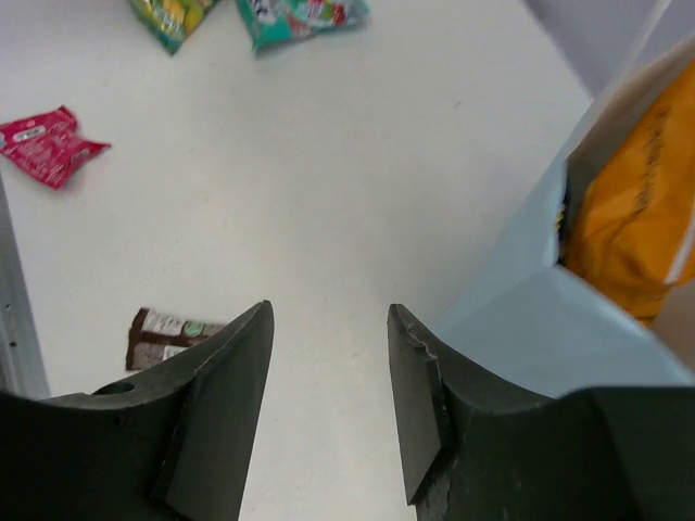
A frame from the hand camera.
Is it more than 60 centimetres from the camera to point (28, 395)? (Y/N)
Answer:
N
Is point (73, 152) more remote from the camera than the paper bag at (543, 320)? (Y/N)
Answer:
Y
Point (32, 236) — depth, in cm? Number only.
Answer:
44.8
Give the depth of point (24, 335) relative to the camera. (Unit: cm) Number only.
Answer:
42.3
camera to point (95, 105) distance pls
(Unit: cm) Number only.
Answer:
50.1
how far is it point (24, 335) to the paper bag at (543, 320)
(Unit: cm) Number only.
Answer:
47.5
